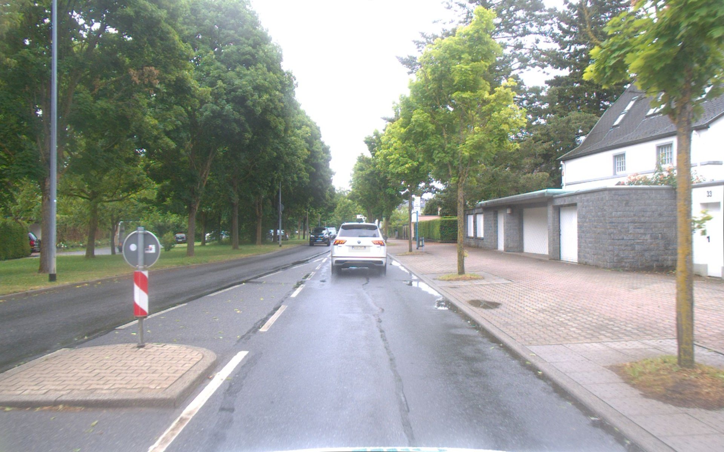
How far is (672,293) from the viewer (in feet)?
39.7

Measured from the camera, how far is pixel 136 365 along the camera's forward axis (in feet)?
22.3

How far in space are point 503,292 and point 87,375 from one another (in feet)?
30.5

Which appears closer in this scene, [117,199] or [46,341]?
[46,341]

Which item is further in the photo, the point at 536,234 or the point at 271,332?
the point at 536,234

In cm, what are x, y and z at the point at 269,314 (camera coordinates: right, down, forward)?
(-171, 153, 1058)

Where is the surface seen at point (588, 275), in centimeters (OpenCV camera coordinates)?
(587, 136, 1626)

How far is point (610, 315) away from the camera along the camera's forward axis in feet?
32.1

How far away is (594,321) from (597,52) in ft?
14.2

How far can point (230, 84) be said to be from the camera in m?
26.5

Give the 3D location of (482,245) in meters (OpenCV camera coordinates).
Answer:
(6.84, 1.30, 36.23)

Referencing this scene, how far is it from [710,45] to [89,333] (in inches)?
266

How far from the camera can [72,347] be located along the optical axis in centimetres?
733

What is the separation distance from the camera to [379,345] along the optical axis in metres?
7.80

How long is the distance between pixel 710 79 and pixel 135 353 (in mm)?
6732

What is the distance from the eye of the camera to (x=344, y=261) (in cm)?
1891

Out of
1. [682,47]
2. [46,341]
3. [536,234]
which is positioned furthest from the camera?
[536,234]

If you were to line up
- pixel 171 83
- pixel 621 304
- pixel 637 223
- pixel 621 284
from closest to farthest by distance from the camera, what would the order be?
pixel 621 304
pixel 621 284
pixel 637 223
pixel 171 83

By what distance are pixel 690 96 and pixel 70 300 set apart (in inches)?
453

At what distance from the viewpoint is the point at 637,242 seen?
60.2 ft

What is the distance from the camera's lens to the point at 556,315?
10.2 m

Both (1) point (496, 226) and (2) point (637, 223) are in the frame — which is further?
(1) point (496, 226)

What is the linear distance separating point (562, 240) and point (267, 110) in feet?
45.9
